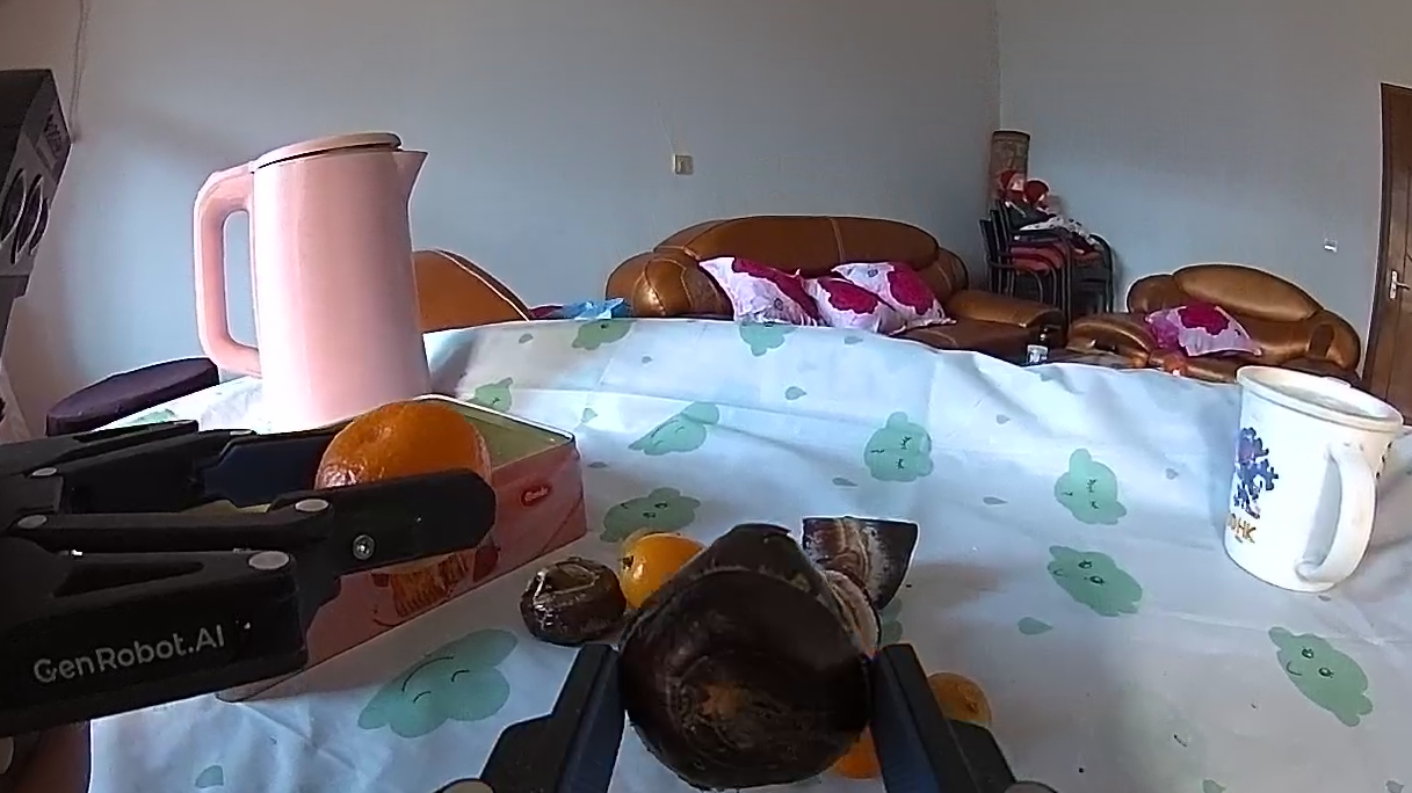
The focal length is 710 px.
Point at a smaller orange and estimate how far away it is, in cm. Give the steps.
Position in the image: (652, 557)
Edges: (620, 585), (677, 535)
Size in the image = √((677 - 620)² + (585 - 535)²) = 76 px
Physical size ≈ 2.8 cm
Distance = focal length · physical size / size in the image = 710 · 2.8 / 76 = 26.2 cm
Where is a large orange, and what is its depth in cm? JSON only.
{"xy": [395, 441], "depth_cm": 15.5}
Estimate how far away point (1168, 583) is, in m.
0.291
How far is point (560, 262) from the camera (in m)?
2.727
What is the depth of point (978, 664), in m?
0.241
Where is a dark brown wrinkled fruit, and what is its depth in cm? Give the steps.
Position in the image: (743, 676)
Edges: (650, 747), (839, 602)
Size in the image = √((839 - 650)² + (747 - 602)²) = 238 px
Physical size ≈ 3.9 cm
Distance = focal length · physical size / size in the image = 710 · 3.9 / 238 = 11.6 cm
